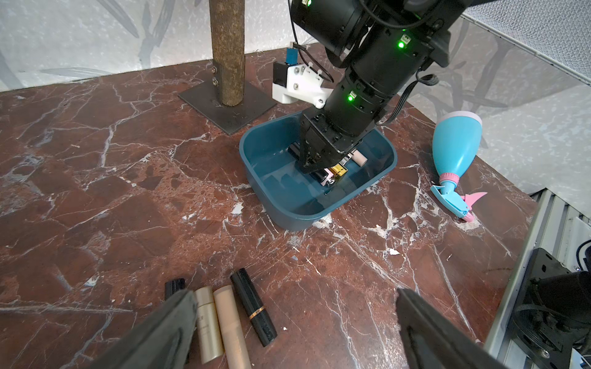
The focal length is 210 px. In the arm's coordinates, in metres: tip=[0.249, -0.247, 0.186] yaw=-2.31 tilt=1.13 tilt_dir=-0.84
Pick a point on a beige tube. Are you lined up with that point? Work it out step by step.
Beige tube: at (232, 336)
Going straight down, the gripper lands at: (262, 329)
Error right in the image ≈ -0.029 m
Error up in the image ≈ -0.006 m
Image right, in the arm's axes = (cos(yaw), sin(yaw)) = (cos(-2.31), sin(-2.31)) = (-0.674, -0.739)
Image up, in the arm's axes = (-sin(yaw), cos(yaw)) = (0.739, -0.674)
Move = error right × image right + error up × image up = -0.029 × (-0.674, -0.739) + (-0.006) × (0.739, -0.674) = (0.015, 0.025) m
New position = tip + move = (0.249, -0.247) + (0.015, 0.025) = (0.264, -0.222) m
Distance to move = √(0.015² + 0.025²) = 0.029 m
Lined up (within 0.02 m)? 0.029 ≥ 0.02, so no
